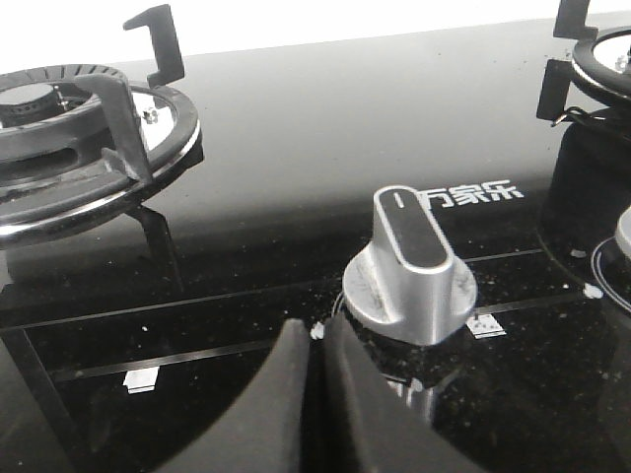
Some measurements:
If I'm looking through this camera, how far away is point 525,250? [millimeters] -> 195 millimeters
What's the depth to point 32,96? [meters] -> 0.283 meters
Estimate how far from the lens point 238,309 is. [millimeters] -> 180 millimeters
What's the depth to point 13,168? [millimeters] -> 257 millimeters
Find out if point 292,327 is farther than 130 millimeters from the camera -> no
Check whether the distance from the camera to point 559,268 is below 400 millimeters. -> yes
